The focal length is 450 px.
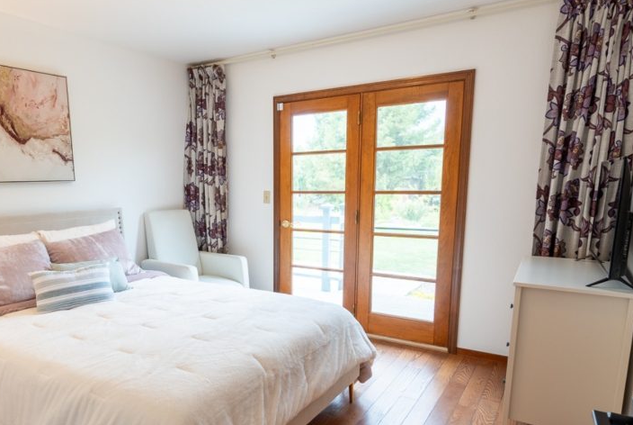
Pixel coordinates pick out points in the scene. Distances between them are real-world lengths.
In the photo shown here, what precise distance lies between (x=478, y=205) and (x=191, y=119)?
271cm

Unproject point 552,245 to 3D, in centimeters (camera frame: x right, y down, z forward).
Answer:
(150, 24, 322)

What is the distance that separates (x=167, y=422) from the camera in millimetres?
1314

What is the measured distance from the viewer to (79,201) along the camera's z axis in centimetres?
334

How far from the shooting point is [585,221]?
10.1ft

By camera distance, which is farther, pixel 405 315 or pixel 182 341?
pixel 405 315

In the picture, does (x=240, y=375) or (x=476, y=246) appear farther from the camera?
(x=476, y=246)

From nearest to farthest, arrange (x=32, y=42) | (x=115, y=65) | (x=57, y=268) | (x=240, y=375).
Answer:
(x=240, y=375), (x=57, y=268), (x=32, y=42), (x=115, y=65)

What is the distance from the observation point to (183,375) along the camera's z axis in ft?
5.10

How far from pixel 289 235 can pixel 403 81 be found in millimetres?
1572

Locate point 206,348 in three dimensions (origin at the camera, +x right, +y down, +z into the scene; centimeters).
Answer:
(-47, 58, 181)

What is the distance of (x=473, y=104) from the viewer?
3.51 m

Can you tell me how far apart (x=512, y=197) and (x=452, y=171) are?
17.3 inches

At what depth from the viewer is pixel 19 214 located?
2863mm

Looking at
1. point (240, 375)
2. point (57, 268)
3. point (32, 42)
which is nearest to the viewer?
point (240, 375)

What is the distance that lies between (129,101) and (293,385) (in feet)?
9.68

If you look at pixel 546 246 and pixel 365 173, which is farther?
pixel 365 173

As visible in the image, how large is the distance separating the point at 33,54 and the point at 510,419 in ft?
12.4

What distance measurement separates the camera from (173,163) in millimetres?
4309

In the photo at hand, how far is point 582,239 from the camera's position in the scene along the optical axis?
3.12m

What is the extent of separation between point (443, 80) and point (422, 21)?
1.47 feet

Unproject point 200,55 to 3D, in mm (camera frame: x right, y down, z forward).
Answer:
(-1094, -1417, 4132)

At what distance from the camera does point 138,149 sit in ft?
12.7
